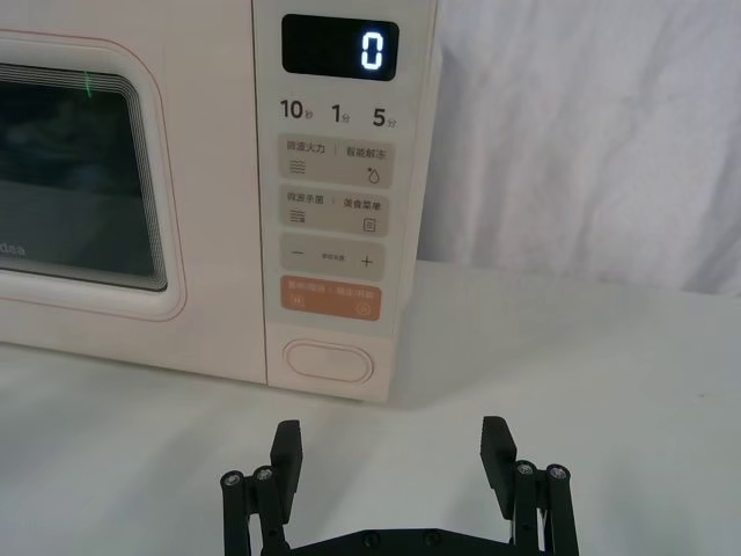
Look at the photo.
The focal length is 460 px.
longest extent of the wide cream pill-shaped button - 2 inches.
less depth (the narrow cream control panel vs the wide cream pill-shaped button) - The narrow cream control panel.
